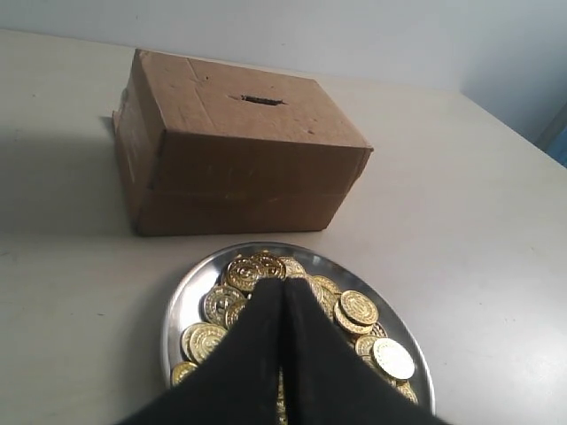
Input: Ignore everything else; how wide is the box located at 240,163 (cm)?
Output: 23.2 centimetres
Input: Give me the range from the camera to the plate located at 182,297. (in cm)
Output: 31.2 centimetres
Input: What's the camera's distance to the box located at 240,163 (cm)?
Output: 34.5 centimetres
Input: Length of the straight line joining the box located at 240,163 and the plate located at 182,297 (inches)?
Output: 4.3 inches
